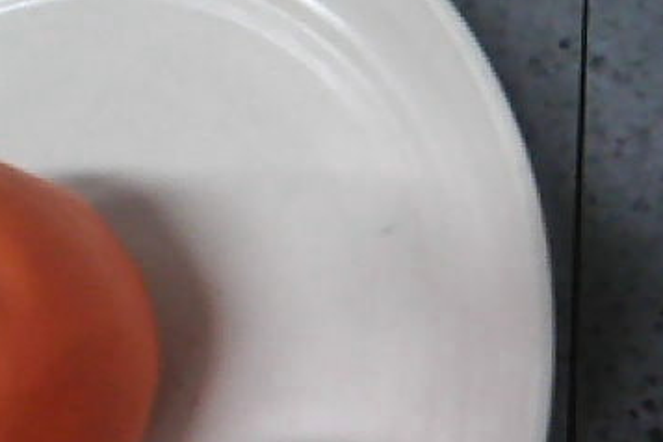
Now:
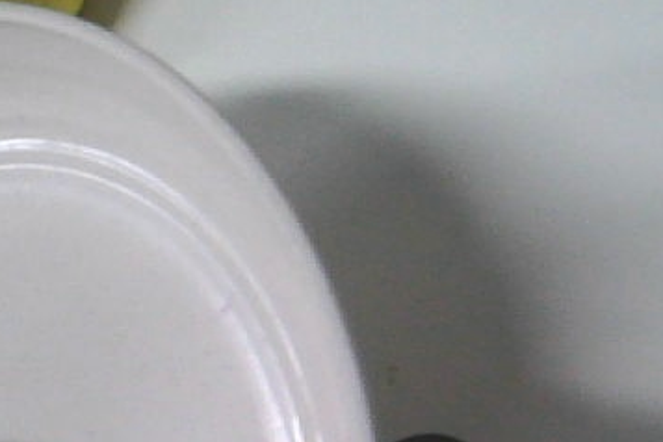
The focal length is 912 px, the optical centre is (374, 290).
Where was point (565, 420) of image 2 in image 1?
out of view
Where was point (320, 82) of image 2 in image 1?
out of view
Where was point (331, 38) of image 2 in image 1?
out of view
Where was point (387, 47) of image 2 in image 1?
out of view
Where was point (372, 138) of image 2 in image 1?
out of view
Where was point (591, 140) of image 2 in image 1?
out of view
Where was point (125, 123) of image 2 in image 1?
out of view
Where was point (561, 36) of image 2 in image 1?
out of view
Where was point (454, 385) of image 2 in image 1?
out of view
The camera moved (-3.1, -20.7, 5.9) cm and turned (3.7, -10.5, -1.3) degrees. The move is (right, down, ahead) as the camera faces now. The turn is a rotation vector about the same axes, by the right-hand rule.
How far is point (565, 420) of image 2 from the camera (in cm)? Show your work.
Same point in image 1: out of view, so can't triangulate
Depth ≈ 18.2 cm
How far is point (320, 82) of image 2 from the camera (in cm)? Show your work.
Same point in image 1: out of view, so can't triangulate
Depth ≈ 23.4 cm
